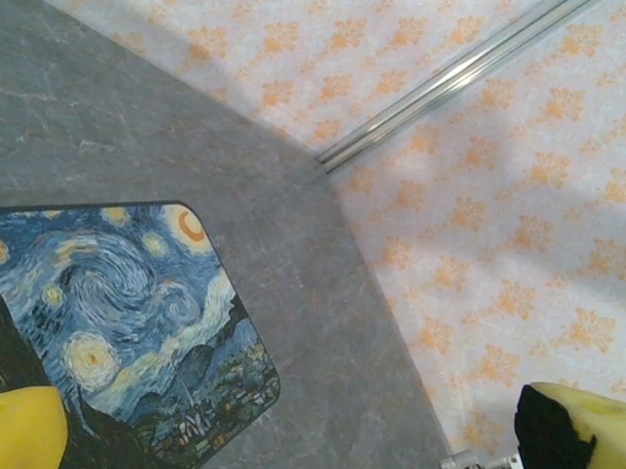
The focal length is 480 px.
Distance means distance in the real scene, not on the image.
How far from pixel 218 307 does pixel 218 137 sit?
31.9 cm

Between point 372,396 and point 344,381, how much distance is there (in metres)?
0.06

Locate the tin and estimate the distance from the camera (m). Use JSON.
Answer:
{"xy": [93, 316], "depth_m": 0.190}

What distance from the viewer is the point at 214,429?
8.50 inches

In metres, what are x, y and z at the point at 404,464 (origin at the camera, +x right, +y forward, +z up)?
(0.096, 0.515, -0.244)

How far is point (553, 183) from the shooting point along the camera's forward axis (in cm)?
68.4

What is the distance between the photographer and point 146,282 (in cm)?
22.4

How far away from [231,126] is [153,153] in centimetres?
18.1

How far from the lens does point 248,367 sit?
0.847 ft

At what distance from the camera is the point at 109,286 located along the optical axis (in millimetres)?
204

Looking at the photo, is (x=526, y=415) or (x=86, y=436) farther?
(x=86, y=436)

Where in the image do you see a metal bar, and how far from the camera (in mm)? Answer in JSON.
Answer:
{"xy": [483, 60], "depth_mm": 739}

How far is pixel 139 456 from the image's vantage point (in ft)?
0.58

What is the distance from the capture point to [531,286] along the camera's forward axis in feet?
2.22

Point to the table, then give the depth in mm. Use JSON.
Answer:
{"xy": [42, 98], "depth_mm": 335}

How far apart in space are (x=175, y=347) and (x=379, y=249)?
1.981 ft

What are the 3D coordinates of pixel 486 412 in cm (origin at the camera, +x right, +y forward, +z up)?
(23.6, 67.3, -24.4)

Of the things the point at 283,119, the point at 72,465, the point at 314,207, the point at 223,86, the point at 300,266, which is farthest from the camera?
the point at 283,119

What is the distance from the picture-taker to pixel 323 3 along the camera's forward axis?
1.865 ft

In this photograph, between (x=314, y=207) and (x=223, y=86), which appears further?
(x=314, y=207)
